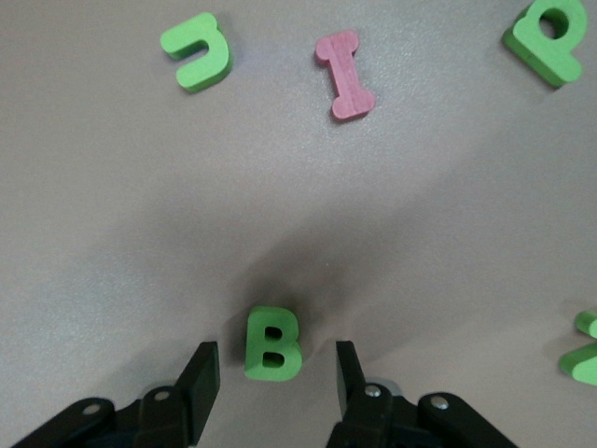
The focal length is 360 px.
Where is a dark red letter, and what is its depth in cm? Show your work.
Location: (344, 74)
Edges: (333, 33), (356, 117)
Apparent size = √((356 - 333)² + (117 - 33)²) = 87 px
Actual size ≈ 3.3 cm
Depth = focal length · actual size / apparent size = 360 · 3.3 / 87 = 13.7 cm
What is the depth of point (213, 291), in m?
0.16
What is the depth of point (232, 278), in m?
0.16
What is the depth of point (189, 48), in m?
0.14
